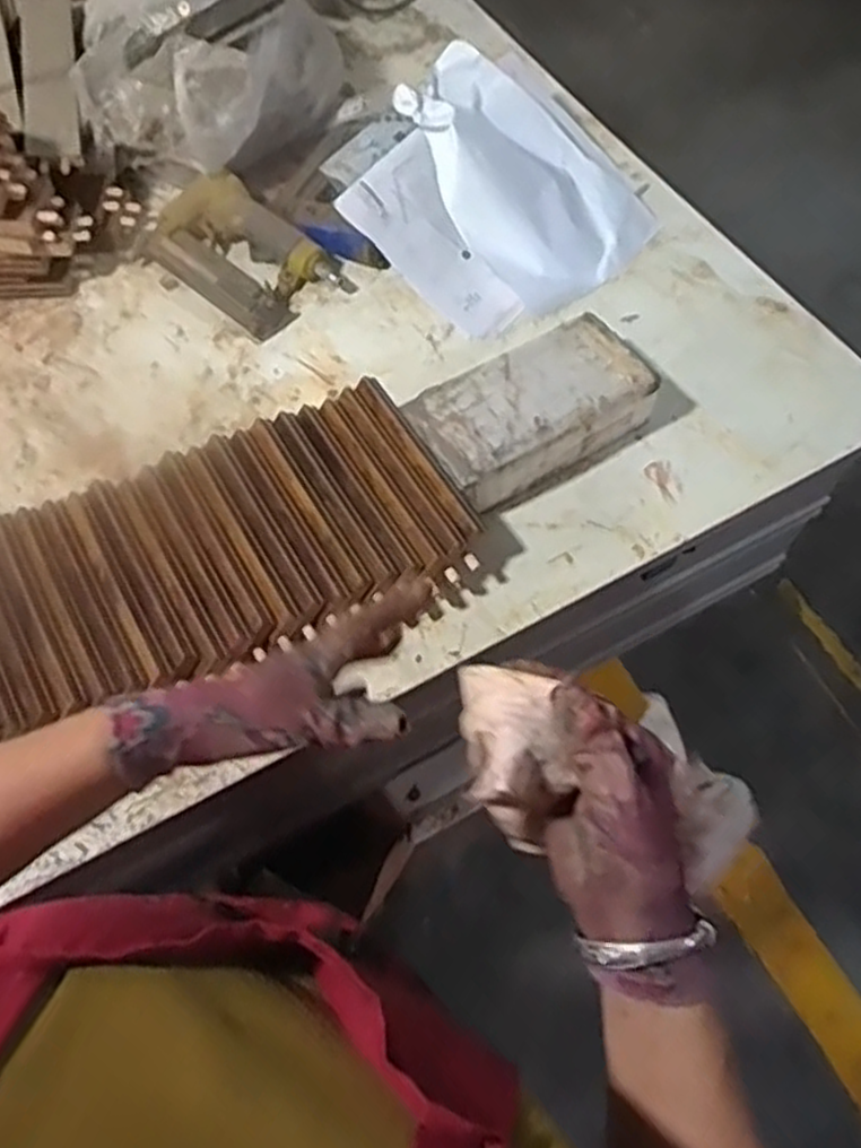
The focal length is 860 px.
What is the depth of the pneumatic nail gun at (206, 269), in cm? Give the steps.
Endpoints: (146, 246), (355, 289)
Real size ≈ 21.5 cm
Size in the image = √((355 − 146)² + (289 − 246)²) = 213 px
Distance = focal length × real size ÷ size in the image = 860 × 21.5 ÷ 213 = 86.8 cm
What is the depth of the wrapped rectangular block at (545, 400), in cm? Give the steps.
Endpoints: (442, 468), (644, 359)
Real size ≈ 19.7 cm
Size in the image = √((644 − 442)² + (468 − 359)²) = 230 px
Distance = focal length × real size ÷ size in the image = 860 × 19.7 ÷ 230 = 73.7 cm
